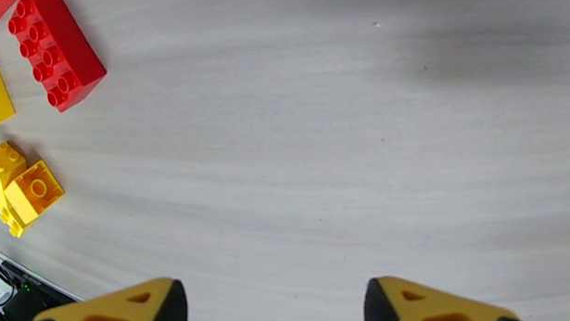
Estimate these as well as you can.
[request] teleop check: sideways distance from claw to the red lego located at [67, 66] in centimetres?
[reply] left by 10.8
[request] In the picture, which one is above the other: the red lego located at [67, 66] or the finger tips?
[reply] The red lego located at [67, 66].
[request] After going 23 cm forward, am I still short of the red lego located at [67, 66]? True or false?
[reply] False.
